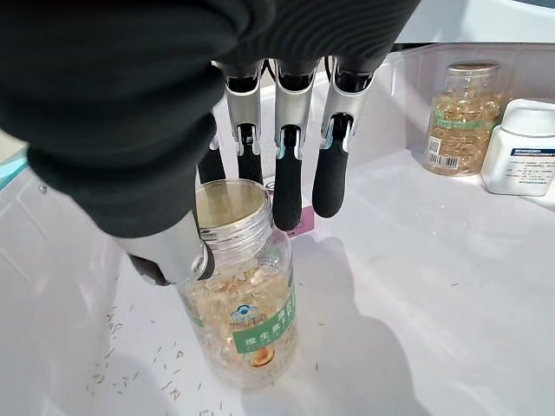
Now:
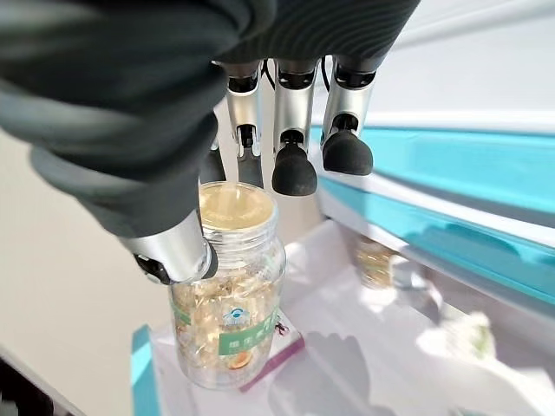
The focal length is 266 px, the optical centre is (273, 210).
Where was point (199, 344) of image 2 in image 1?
moved
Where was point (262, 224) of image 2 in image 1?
moved
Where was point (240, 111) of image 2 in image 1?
moved
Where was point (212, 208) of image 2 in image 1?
moved
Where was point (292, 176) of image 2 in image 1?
moved
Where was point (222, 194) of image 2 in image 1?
moved
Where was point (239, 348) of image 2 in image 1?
moved
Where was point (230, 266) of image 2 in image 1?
moved
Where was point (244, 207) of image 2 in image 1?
moved
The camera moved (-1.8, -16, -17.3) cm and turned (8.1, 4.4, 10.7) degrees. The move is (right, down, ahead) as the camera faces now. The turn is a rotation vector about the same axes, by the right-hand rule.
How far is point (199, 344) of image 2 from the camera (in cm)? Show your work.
Same point in image 1: it moved, so can't triangulate
Estimated depth ≈ 11.6 cm
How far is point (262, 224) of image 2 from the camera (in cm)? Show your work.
Same point in image 1: it moved, so can't triangulate
Estimated depth ≈ 9.9 cm
